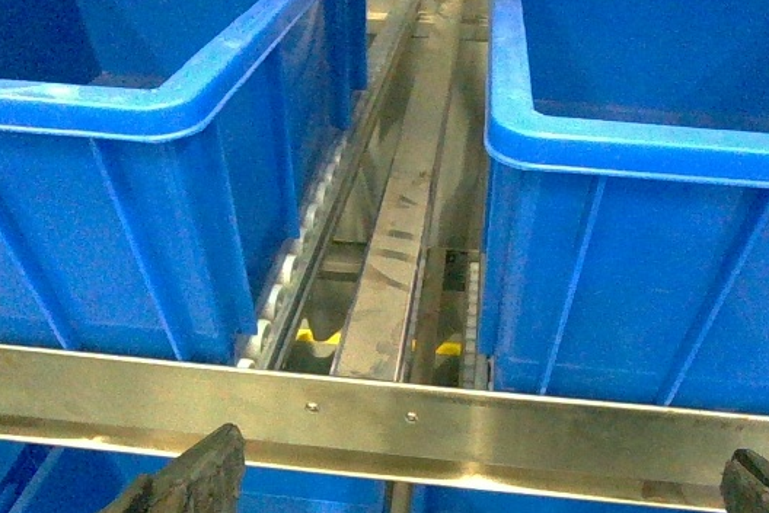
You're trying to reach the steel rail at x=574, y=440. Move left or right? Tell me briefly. Should be right.
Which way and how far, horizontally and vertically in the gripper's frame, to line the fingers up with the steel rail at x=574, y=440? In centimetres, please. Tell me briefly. Move 6.9 cm right and 13.8 cm down.
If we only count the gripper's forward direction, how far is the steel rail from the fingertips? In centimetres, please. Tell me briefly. Something like 15.8 cm.
